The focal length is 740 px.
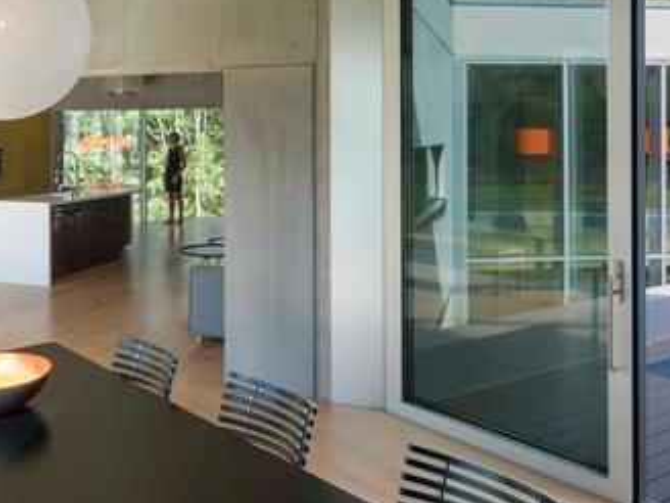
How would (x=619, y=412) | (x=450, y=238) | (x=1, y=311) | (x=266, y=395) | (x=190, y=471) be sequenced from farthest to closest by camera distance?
(x=1, y=311), (x=450, y=238), (x=619, y=412), (x=266, y=395), (x=190, y=471)

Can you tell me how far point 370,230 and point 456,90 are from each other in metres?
0.95

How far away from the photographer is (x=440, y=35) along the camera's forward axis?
4.19m

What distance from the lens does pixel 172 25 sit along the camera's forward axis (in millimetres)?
4595

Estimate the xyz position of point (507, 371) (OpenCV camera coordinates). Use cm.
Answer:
(85, 59, 416)

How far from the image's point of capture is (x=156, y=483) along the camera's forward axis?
1.82 m

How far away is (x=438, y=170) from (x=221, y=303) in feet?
8.12

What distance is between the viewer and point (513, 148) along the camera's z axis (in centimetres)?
395

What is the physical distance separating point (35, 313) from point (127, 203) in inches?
146

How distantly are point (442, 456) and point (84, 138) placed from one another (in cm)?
1239

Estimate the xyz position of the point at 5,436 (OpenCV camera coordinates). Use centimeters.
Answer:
(-94, 52, 206)

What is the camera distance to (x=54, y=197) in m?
8.78

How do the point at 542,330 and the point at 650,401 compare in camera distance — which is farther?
the point at 650,401

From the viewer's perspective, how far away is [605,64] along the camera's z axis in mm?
3465

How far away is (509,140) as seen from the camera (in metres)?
3.96

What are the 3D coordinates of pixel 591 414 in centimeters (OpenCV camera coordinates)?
(114, 72, 381)

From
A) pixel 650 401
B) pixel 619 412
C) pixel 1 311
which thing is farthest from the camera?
pixel 1 311

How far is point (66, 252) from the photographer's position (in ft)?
28.4

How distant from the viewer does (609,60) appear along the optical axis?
3.41 meters

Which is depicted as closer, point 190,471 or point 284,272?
point 190,471

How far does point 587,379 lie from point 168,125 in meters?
11.3

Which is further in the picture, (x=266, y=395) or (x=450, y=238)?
(x=450, y=238)

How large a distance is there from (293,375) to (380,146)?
154 cm
